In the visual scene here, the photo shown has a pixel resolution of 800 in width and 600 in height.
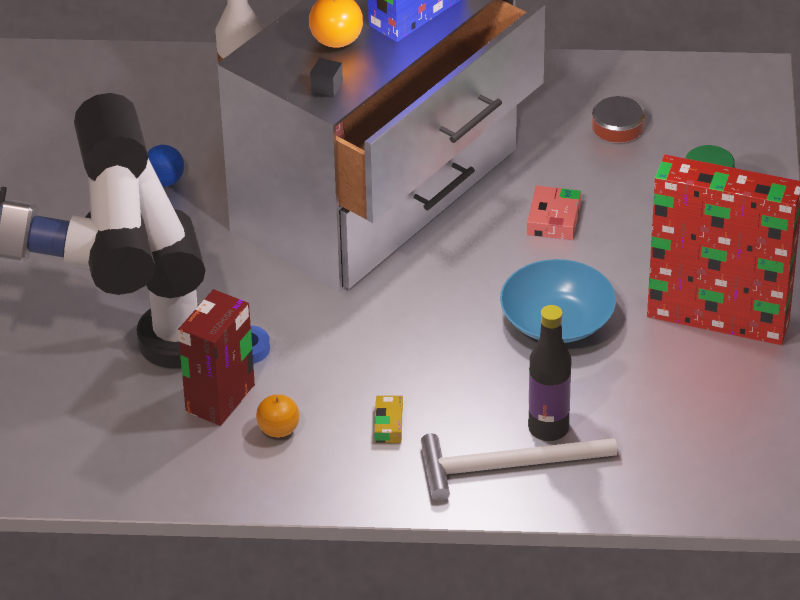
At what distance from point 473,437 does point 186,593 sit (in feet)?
3.67

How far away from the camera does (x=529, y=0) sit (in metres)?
6.54

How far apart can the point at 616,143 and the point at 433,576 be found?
0.94 metres

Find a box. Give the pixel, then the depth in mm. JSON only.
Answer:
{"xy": [216, 357], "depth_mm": 4296}

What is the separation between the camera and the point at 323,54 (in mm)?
4480

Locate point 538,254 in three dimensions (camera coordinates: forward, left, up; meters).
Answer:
(4.647, -0.215, 0.071)

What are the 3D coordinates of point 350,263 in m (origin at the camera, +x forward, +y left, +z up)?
(4.555, 0.075, 0.055)

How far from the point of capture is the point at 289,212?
14.960ft

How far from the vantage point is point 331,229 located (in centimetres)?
451.2

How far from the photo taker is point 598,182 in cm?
476.7

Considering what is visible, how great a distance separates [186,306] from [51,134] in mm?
580

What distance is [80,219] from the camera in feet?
13.86

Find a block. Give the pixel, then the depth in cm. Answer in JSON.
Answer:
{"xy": [326, 77], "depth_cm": 438.8}

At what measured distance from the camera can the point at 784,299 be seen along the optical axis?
442.9cm

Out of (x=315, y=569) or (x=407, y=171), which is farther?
(x=315, y=569)

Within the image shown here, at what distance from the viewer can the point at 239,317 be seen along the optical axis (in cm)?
431.9

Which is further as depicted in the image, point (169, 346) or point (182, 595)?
point (182, 595)

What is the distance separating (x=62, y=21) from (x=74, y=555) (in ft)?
5.09
